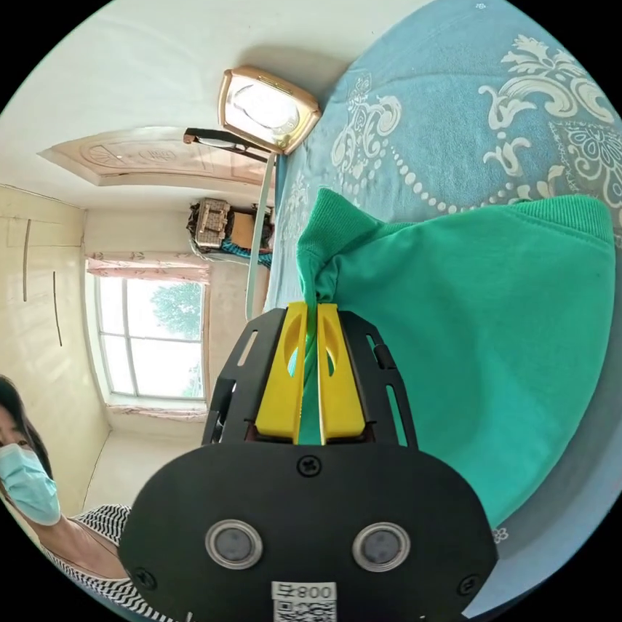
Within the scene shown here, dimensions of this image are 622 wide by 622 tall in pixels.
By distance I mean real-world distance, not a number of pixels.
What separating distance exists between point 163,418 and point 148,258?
2.999 m

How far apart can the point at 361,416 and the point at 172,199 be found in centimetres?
298.0

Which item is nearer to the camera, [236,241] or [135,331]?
[236,241]

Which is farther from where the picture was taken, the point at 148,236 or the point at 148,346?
the point at 148,346

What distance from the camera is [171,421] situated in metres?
3.103

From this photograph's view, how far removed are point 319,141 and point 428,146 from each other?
19.20 inches

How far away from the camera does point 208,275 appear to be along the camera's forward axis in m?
2.933

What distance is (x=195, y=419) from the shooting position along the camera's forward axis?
3.306 metres

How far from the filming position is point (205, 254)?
7.752 ft

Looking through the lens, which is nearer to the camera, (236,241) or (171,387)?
(236,241)

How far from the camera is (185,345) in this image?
3.337 m

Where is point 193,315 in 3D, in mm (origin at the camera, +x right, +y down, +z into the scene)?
(-2043, 79, 3208)

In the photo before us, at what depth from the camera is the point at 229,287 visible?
3123 millimetres

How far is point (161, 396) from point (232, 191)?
13.657ft

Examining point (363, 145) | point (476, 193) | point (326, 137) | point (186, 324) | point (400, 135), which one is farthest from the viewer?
point (186, 324)

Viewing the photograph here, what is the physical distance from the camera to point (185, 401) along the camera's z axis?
351.0 cm

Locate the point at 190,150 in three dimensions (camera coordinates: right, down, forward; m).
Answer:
(-0.902, -1.197, 1.081)

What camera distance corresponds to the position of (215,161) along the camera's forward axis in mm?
1294

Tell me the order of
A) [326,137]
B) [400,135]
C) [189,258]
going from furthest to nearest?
[189,258] > [326,137] > [400,135]

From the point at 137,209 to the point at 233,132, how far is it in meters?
2.828

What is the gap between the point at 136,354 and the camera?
9.999 ft

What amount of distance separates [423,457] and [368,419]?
0.88 inches

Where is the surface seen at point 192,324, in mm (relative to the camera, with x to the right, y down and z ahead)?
(-2104, 236, 3250)
